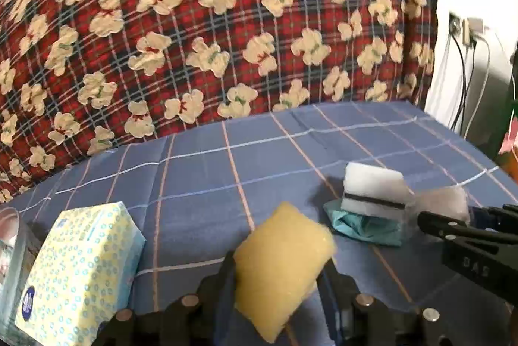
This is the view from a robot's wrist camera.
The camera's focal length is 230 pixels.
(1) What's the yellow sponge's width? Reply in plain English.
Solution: The yellow sponge measures 4.3 cm across.
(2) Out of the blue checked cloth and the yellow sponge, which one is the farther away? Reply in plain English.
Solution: Of the blue checked cloth and the yellow sponge, the one farther from the camera is the blue checked cloth.
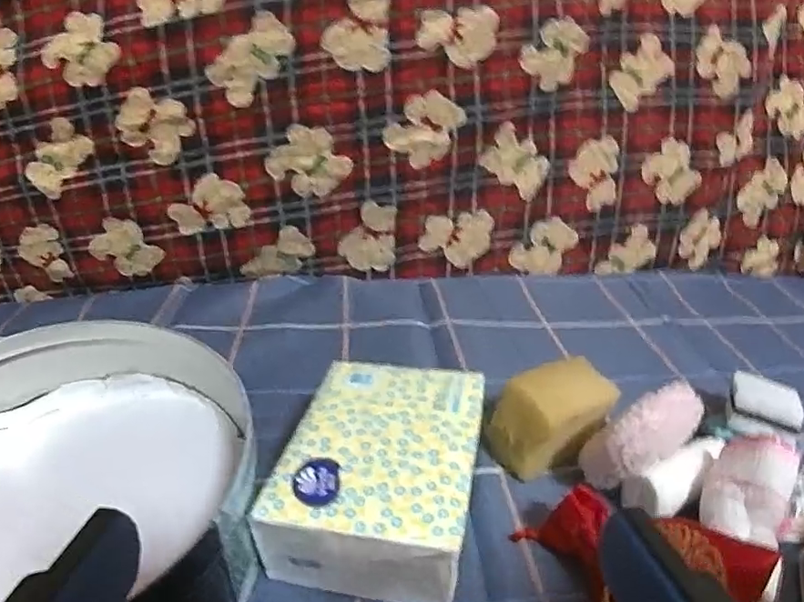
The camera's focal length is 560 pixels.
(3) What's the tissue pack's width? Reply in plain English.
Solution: The tissue pack measures 9.2 cm across.
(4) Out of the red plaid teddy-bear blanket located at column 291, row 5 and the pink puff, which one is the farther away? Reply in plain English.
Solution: Of the red plaid teddy-bear blanket and the pink puff, the one farther from the camera is the red plaid teddy-bear blanket.
